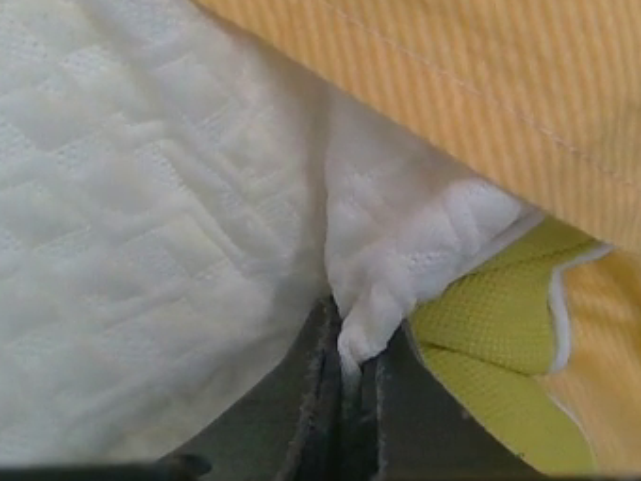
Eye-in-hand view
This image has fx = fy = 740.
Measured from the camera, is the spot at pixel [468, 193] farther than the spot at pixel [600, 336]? No.
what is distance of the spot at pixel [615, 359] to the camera 16.9 cm.
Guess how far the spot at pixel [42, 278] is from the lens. 12.6 cm.
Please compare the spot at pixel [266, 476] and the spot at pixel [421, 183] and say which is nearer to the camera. The spot at pixel [266, 476].
